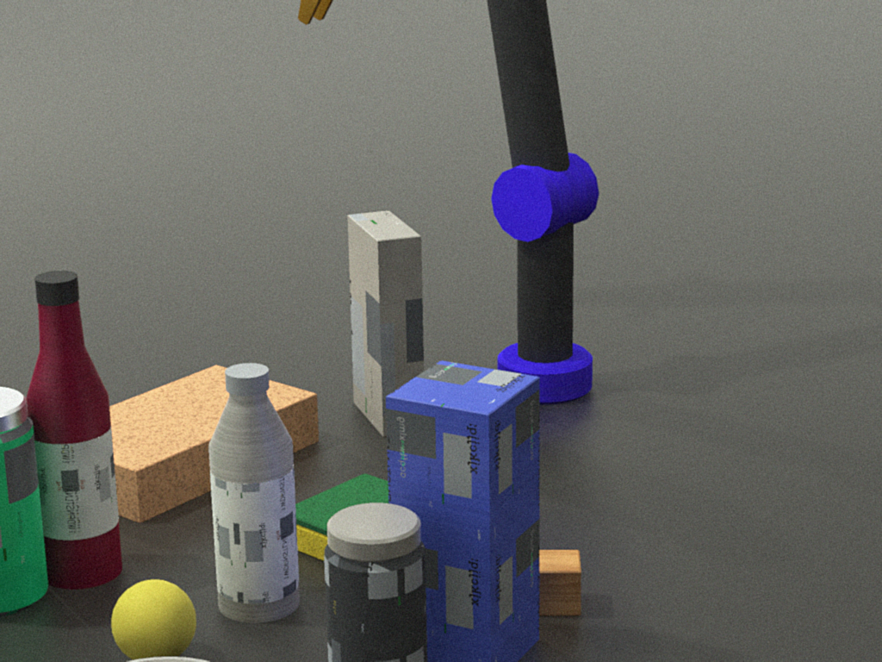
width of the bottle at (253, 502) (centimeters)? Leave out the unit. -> 6
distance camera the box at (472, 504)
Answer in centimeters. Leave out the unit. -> 118
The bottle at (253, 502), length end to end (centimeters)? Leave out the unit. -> 18
